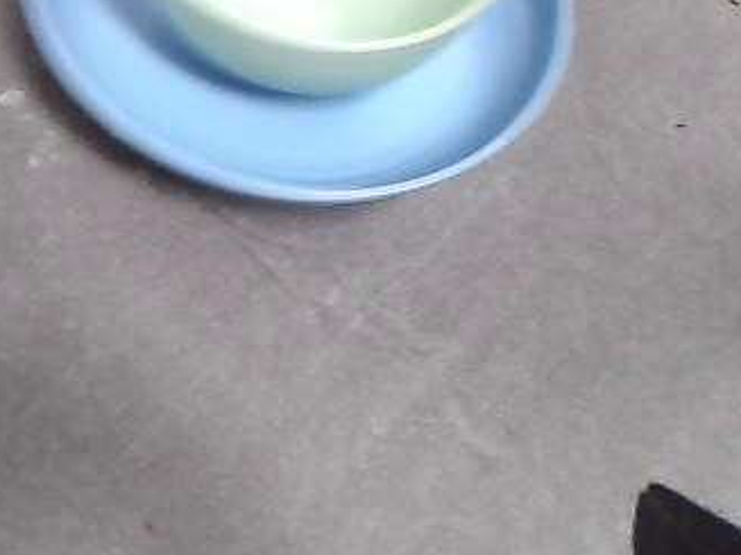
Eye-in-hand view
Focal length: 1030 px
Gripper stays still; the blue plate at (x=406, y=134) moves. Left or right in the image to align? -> left
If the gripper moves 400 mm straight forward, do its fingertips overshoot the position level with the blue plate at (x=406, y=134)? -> Yes.
